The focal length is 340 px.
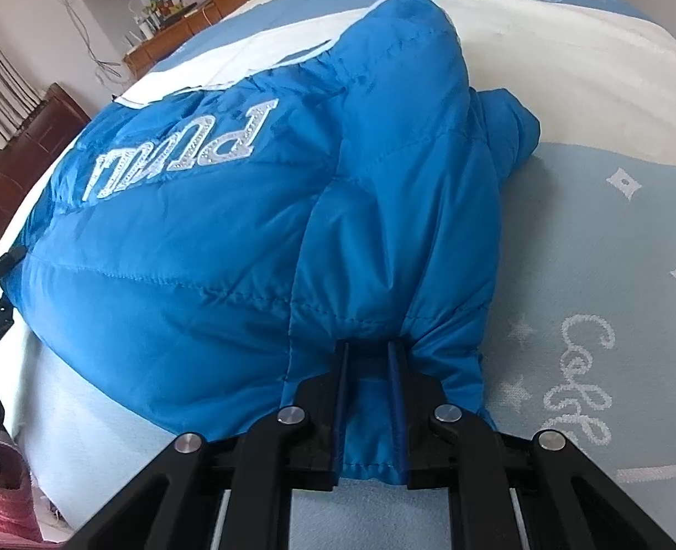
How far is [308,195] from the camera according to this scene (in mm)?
133

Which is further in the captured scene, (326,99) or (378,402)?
(326,99)

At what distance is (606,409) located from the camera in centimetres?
8.9

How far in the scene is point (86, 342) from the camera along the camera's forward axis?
0.128 meters

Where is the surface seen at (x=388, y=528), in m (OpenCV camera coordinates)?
(0.016, 0.091, 0.096)

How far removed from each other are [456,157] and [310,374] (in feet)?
0.303

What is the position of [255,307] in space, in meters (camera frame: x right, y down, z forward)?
(-0.029, 0.011, 0.116)

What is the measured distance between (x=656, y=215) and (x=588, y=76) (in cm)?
14.7

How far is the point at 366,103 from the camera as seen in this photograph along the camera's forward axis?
145mm

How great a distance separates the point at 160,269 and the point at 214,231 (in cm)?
2.8

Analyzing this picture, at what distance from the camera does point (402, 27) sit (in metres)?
0.142

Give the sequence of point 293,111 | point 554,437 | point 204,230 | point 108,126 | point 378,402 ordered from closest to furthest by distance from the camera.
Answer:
point 554,437 → point 378,402 → point 204,230 → point 293,111 → point 108,126

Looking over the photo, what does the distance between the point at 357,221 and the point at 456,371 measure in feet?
0.206

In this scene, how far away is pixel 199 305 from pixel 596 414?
0.497 feet

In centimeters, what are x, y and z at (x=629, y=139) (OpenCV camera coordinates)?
(17.7, -8.3, 13.9)

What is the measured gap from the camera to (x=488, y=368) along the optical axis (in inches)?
4.52

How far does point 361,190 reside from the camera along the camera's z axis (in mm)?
131

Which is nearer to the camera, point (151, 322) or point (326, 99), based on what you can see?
point (151, 322)

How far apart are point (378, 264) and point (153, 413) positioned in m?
0.108

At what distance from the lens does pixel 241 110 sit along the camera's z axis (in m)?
0.179

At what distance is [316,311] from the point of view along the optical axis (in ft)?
0.375

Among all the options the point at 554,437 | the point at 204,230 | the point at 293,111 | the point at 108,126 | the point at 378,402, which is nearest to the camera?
the point at 554,437

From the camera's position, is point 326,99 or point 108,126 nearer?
point 326,99
